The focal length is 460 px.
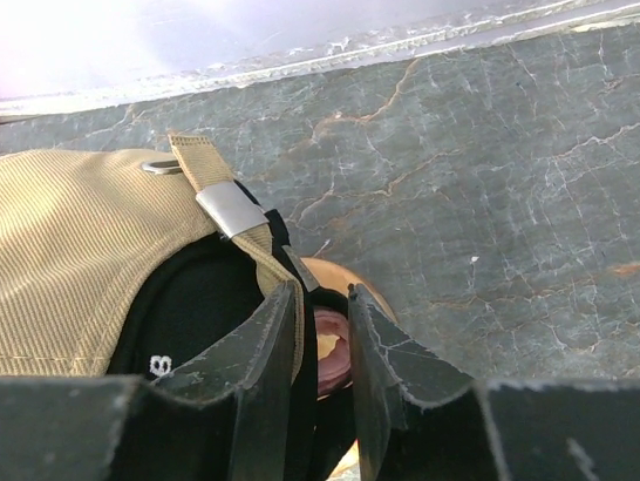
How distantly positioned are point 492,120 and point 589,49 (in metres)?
0.08

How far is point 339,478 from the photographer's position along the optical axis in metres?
0.31

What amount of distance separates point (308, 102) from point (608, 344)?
28.5 cm

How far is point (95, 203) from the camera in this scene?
0.474ft

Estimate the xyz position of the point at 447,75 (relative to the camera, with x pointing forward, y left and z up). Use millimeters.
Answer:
(345, -96, 124)

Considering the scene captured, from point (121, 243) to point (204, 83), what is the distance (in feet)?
1.10

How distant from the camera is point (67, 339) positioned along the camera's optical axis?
0.394 feet

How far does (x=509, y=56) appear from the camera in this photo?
32.8 cm

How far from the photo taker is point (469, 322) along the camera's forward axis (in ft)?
0.98

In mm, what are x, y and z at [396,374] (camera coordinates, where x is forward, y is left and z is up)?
(78, -13, -23)

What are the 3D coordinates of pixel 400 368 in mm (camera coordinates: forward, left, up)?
(81, -14, -23)

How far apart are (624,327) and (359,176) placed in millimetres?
203

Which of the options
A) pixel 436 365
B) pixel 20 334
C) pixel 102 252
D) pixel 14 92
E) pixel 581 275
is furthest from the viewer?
pixel 14 92

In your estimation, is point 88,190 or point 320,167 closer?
point 88,190

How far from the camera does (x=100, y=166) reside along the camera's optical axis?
16.3 cm

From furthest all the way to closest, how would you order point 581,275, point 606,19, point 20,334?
point 606,19, point 581,275, point 20,334

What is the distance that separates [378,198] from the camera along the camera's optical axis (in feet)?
1.14

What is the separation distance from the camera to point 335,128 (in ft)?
1.23

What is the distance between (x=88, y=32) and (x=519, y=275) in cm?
39.3

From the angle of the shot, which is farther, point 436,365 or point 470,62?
point 470,62

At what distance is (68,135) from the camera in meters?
0.52

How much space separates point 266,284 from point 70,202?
6.6cm

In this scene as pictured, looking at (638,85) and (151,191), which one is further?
(638,85)
